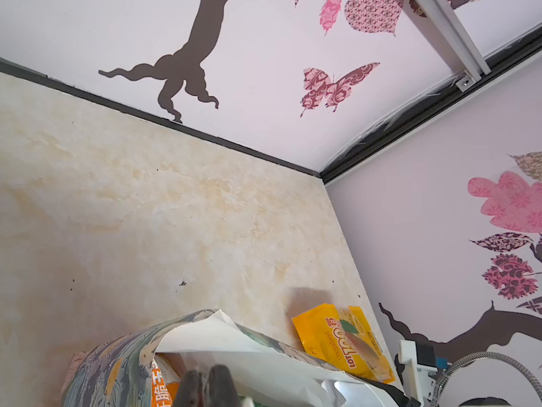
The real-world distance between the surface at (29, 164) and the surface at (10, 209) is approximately 0.067 metres.
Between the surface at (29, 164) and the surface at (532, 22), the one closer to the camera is the surface at (29, 164).
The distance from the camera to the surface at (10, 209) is 0.327 metres.
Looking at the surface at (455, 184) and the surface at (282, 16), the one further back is the surface at (455, 184).
